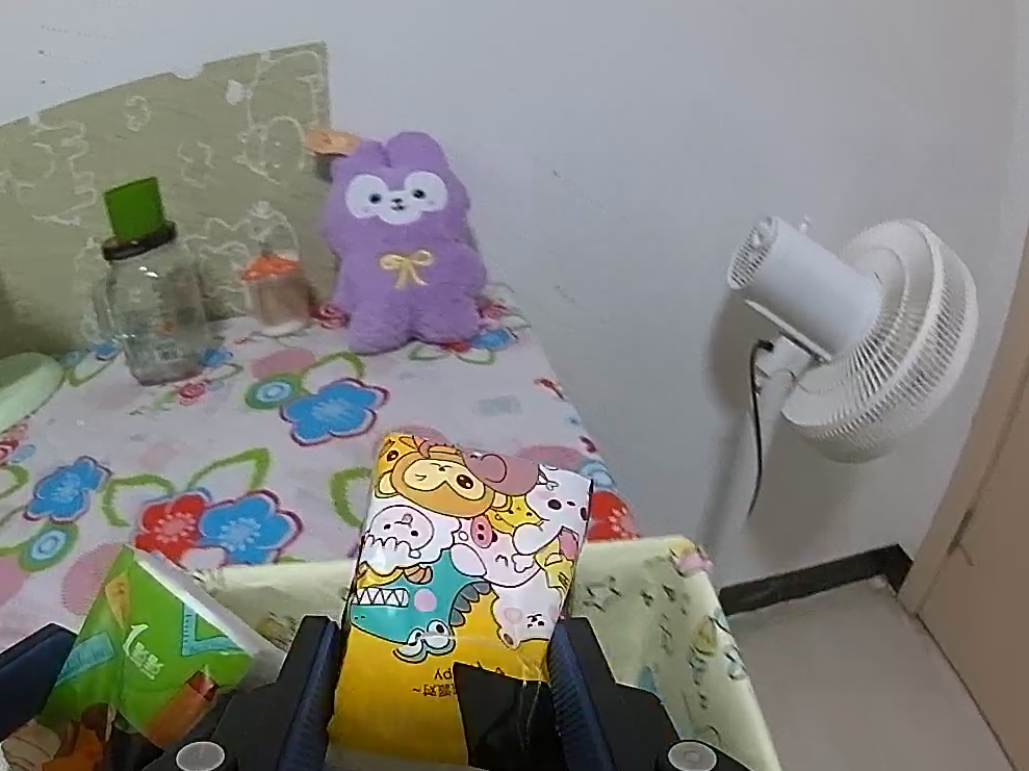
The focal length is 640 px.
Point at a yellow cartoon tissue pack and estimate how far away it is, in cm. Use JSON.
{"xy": [466, 584], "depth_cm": 11.7}
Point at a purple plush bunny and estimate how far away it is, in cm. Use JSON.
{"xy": [404, 240], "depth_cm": 52.7}
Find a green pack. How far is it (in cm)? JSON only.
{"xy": [149, 657], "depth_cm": 12.4}
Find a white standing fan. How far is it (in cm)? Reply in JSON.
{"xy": [856, 334], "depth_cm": 54.7}
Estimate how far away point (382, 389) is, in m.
0.51
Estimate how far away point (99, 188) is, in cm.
55.8
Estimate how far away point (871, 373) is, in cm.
51.8
